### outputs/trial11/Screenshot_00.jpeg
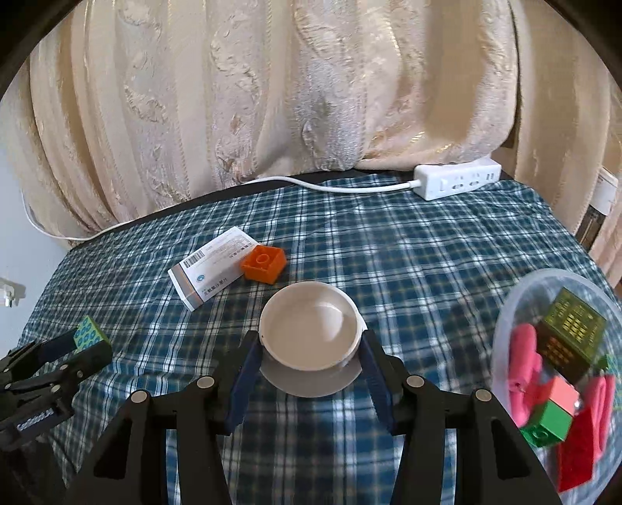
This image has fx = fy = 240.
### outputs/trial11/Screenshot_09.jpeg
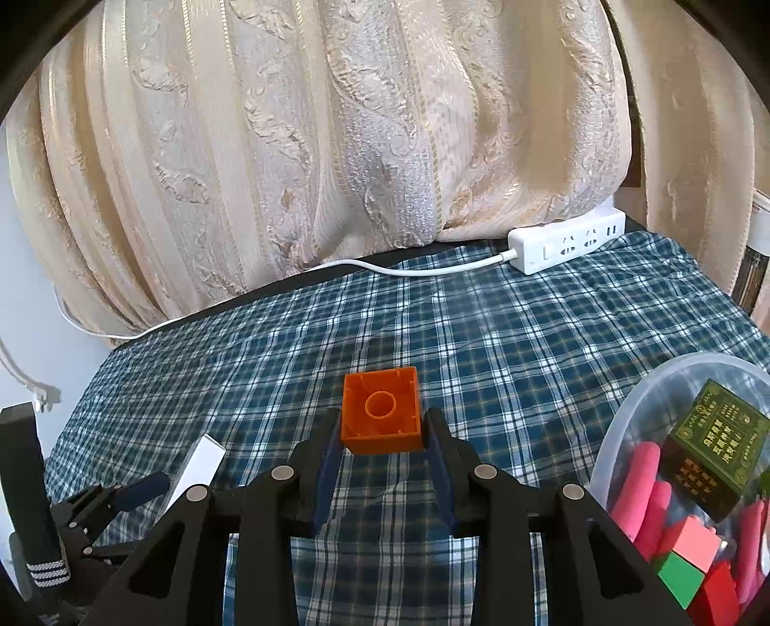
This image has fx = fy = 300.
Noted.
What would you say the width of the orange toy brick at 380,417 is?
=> 3.1cm
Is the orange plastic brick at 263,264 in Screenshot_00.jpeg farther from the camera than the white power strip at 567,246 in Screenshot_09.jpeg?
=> No
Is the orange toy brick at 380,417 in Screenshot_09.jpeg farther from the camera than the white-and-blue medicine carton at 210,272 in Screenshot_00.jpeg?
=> No
